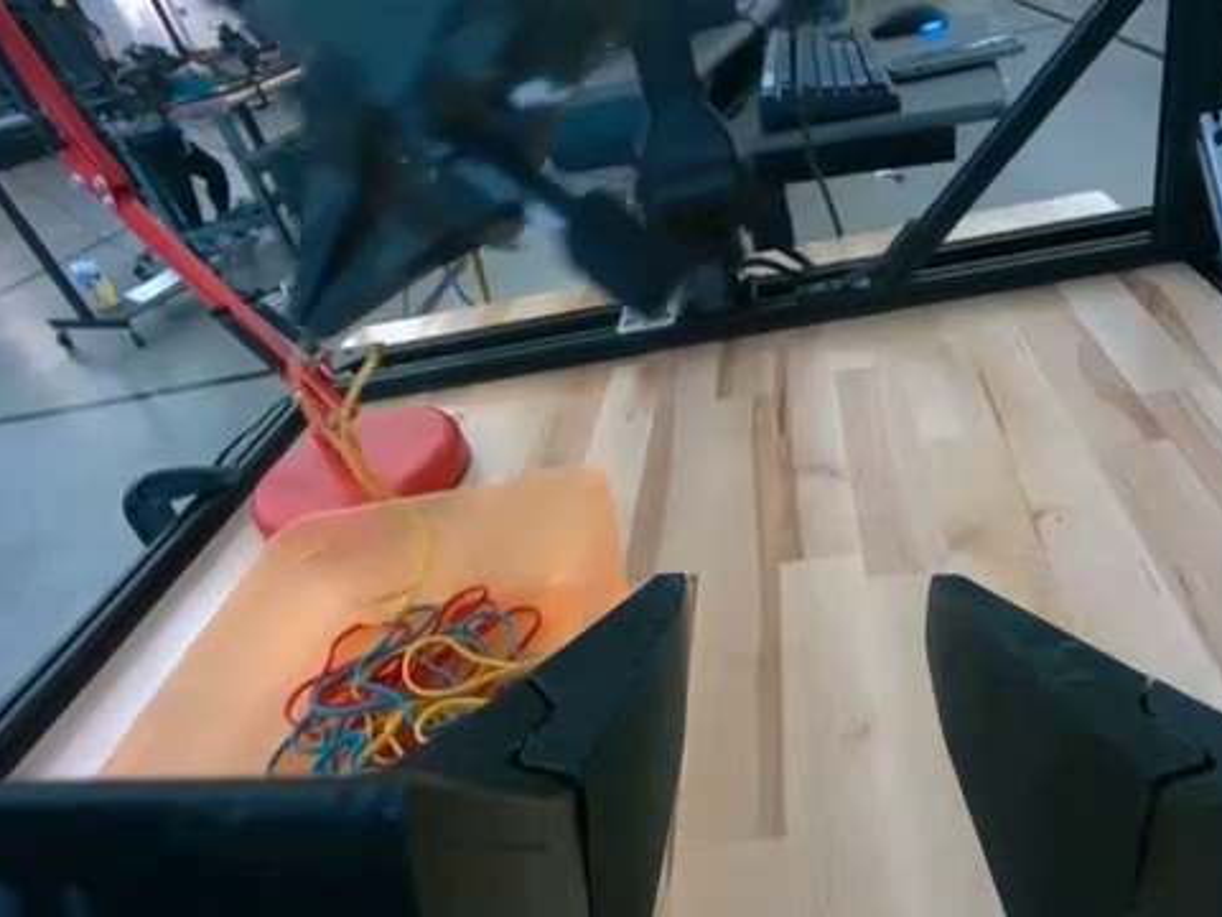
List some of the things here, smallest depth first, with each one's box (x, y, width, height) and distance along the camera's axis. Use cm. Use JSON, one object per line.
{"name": "orange plastic bin", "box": [104, 469, 525, 308], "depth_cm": 44.3}
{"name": "black keyboard", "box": [759, 25, 142, 107], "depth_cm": 94.6}

